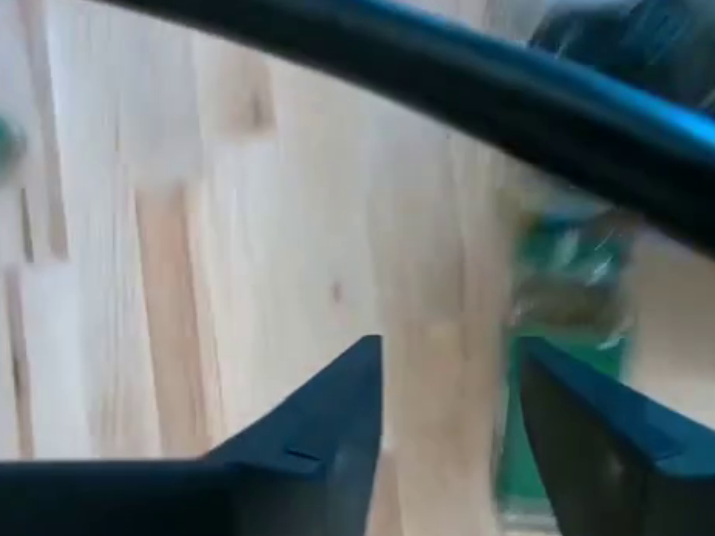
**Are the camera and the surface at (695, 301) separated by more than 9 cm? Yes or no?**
yes

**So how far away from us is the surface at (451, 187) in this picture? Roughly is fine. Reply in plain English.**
Looks like 27 cm.

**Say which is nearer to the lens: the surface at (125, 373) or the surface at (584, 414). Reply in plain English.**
the surface at (584, 414)

